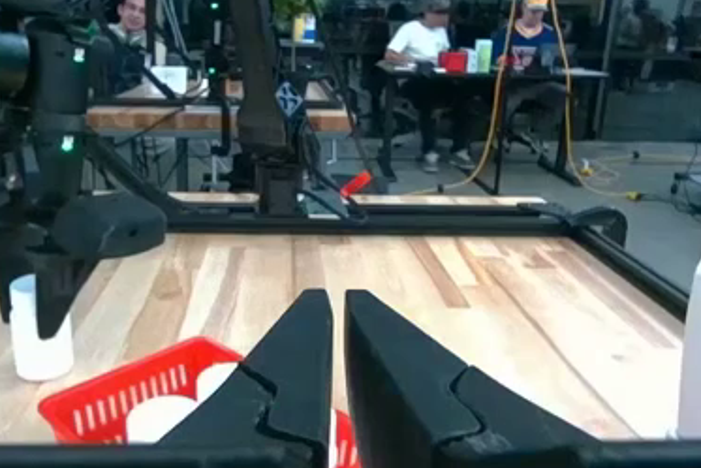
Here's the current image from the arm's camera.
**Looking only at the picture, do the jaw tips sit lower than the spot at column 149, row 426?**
No.

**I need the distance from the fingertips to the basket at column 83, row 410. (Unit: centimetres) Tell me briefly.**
I estimate 27.4 cm.

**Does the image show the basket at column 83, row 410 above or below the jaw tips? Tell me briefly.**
In the image, the basket at column 83, row 410 is below the jaw tips.

